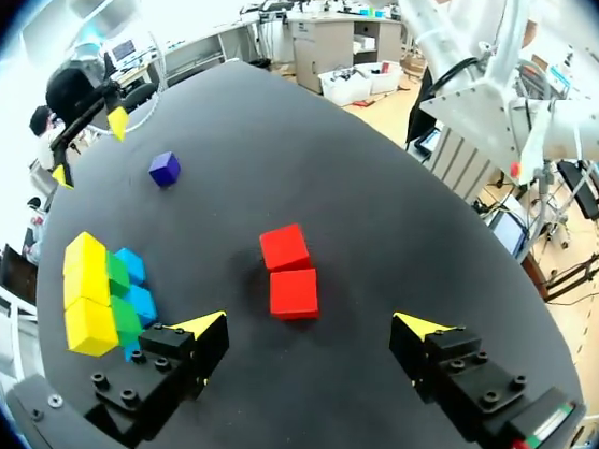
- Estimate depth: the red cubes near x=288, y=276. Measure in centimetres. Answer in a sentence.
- The range from the camera to the red cubes near x=288, y=276 is 15.4cm.
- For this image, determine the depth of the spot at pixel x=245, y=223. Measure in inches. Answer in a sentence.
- In this image, the depth of the spot at pixel x=245, y=223 is roughly 8.6in.
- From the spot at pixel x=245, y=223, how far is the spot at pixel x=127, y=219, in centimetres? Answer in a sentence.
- The distance separating the spot at pixel x=245, y=223 and the spot at pixel x=127, y=219 is roughly 18.5cm.
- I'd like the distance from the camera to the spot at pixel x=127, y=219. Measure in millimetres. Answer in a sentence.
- The range from the camera to the spot at pixel x=127, y=219 is 244mm.
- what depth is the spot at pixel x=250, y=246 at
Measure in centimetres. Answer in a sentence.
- From the viewpoint of this photo, the spot at pixel x=250, y=246 is 20.5cm away.
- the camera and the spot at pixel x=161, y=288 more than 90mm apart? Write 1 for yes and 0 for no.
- 1
